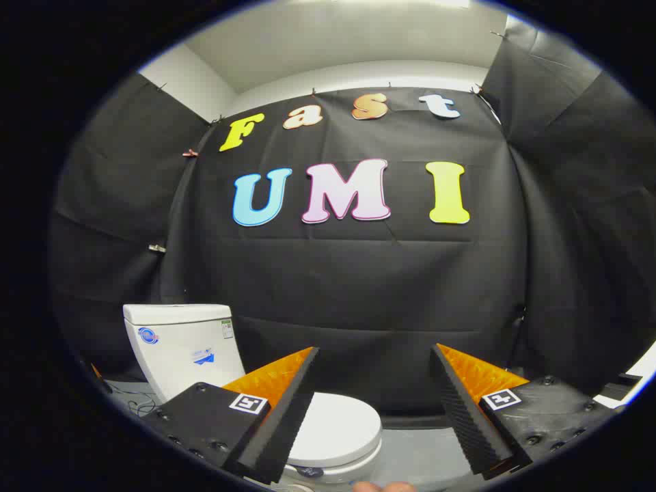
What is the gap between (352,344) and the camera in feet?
2.342

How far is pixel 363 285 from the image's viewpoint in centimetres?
76.1

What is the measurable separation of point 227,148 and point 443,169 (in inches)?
49.86

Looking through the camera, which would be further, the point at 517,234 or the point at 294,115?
the point at 294,115

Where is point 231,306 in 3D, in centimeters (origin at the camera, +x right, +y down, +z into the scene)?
(-44.8, 30.0, 91.8)

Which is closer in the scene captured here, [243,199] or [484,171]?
[484,171]

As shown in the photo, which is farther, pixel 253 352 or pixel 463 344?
pixel 253 352

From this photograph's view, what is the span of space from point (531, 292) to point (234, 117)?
2.127m

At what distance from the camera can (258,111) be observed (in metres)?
1.256

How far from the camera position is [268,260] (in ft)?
2.984

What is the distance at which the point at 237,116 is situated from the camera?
131.4cm

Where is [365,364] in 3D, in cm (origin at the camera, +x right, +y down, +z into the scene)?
(11.1, 48.1, 68.3)

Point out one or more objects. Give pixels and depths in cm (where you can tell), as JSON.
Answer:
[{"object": "black booth wall", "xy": [370, 286], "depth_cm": 75.1}, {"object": "closed lid", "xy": [335, 426]}, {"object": "toilet", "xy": [206, 369], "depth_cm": 46.0}, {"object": "tank", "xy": [181, 345]}]

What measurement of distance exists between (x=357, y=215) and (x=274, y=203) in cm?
39.1

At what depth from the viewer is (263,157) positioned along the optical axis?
1.091 m

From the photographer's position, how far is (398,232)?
77.4 centimetres

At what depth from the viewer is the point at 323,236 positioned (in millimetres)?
863

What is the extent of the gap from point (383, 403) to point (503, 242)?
826 mm
